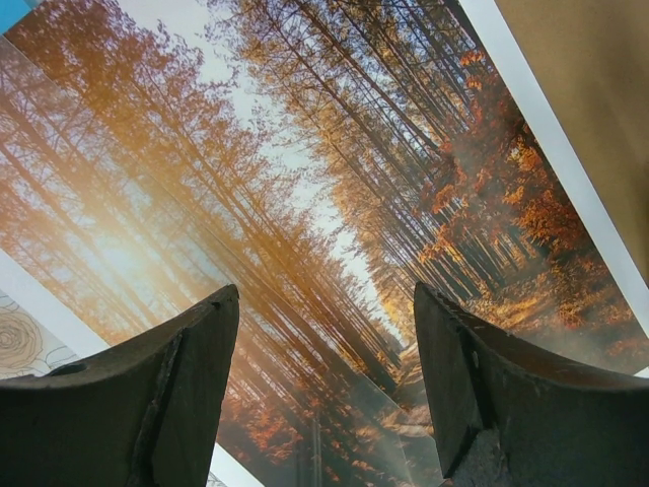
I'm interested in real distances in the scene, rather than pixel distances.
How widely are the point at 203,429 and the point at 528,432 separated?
0.082 meters

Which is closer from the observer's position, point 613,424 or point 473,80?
point 613,424

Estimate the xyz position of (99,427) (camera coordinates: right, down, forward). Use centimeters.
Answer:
(-3.5, 2.8, 6.0)

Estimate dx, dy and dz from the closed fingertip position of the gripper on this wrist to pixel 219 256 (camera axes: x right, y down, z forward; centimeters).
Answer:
(-5.7, -1.3, 6.2)

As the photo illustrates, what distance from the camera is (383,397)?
24.8 cm

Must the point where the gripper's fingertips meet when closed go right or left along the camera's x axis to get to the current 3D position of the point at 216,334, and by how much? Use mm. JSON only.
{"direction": "left", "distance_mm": 33}

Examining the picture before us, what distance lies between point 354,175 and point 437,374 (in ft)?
0.424

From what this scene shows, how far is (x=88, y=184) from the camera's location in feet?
0.634

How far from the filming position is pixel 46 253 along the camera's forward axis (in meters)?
0.199

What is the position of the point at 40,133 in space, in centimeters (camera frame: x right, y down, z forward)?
(-13.7, -5.2, 18.5)

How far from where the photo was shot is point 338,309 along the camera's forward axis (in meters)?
0.231

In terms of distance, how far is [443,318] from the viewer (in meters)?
0.111

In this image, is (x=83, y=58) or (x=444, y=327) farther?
(x=83, y=58)

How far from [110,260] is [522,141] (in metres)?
0.241

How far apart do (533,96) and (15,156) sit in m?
0.276

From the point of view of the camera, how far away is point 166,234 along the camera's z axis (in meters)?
0.204

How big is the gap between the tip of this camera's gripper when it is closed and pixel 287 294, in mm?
77

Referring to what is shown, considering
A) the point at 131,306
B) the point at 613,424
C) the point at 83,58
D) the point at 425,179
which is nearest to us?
the point at 613,424

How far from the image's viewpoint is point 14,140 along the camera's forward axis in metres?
0.184

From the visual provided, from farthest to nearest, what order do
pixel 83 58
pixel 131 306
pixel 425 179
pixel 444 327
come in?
pixel 425 179 > pixel 131 306 > pixel 83 58 > pixel 444 327

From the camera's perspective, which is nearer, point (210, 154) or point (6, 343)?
point (210, 154)

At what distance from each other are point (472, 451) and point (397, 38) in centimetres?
20.0

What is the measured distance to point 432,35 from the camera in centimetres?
21.4

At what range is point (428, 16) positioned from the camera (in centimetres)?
21.2

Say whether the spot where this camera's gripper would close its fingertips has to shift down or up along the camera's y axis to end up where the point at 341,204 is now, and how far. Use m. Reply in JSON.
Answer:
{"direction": "up", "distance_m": 0.042}

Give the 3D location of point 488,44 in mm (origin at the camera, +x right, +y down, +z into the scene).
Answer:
(88, -112, 220)

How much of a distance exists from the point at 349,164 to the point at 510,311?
145mm
